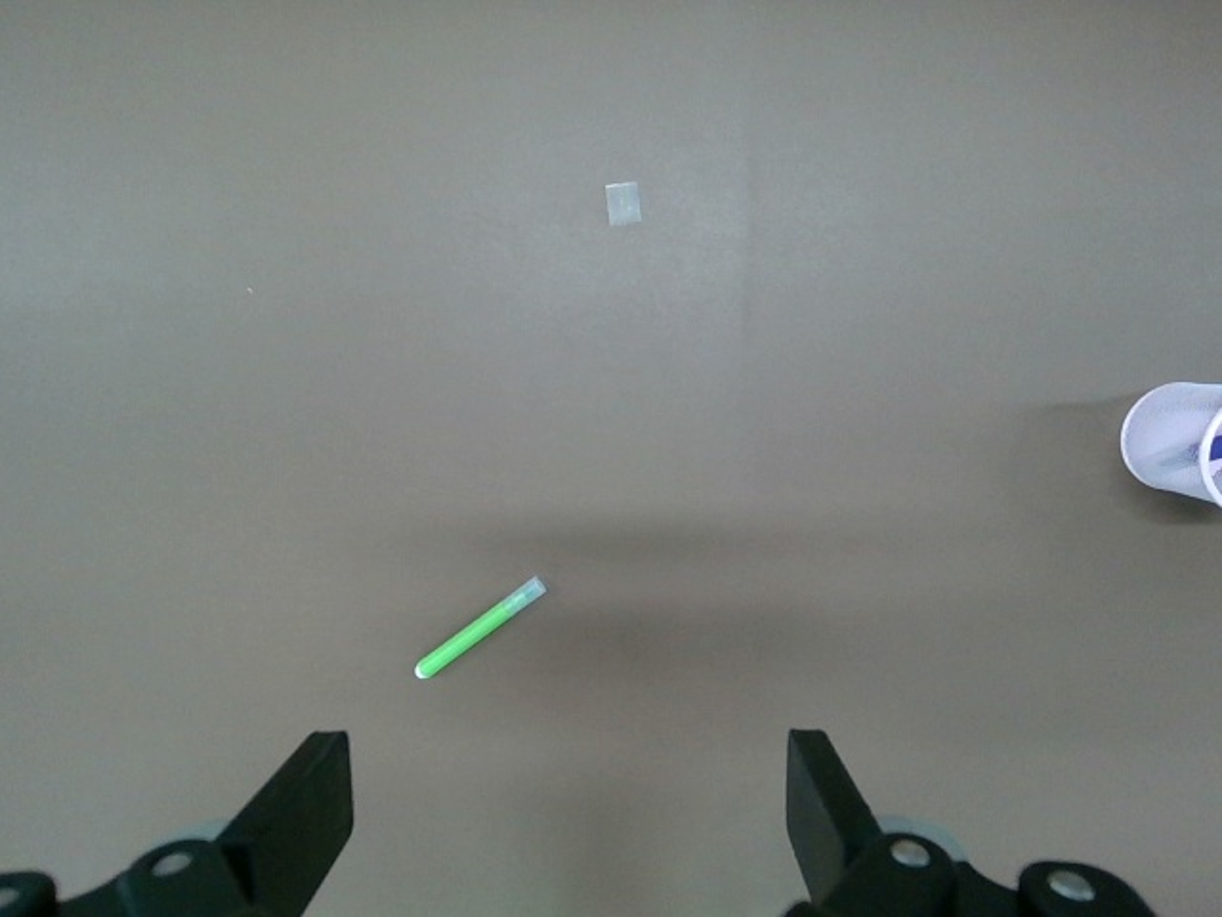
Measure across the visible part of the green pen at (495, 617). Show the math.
Physical size ≈ 13.7 cm
Opposite edges: (415, 676), (543, 582)
Size in the image = √((543 − 415)² + (676 − 582)²) = 159 px
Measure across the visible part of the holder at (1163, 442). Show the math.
Physical size ≈ 7.9 cm
Opposite edges: (1171, 383), (1171, 491)
Size in the image = 491 − 383 = 108 px
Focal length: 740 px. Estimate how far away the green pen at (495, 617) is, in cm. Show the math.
Distance from the camera = focal length × physical size / size in the image = 740 × 13.7 / 159 = 63.8 cm
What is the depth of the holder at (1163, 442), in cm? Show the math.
Distance from the camera = focal length × physical size / size in the image = 740 × 7.9 / 108 = 54.1 cm
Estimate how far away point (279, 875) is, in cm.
12.0
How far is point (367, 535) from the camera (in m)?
0.612
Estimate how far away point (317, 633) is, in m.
0.630
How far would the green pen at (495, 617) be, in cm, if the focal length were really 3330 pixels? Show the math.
Distance from the camera = focal length × physical size / size in the image = 3330 × 13.7 / 159 = 286.9 cm
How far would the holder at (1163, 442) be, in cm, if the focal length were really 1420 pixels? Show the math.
Distance from the camera = focal length × physical size / size in the image = 1420 × 7.9 / 108 = 103.9 cm
